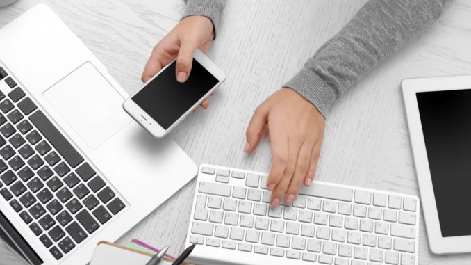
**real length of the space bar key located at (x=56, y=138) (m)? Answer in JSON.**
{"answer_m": 0.093}

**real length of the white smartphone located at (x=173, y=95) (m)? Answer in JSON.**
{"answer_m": 0.134}

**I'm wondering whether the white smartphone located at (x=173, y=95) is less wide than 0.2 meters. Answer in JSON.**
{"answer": true}

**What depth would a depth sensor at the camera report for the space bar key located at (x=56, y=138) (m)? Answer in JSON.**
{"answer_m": 1.023}

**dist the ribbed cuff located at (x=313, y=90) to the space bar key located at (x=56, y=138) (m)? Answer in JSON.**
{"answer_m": 0.369}

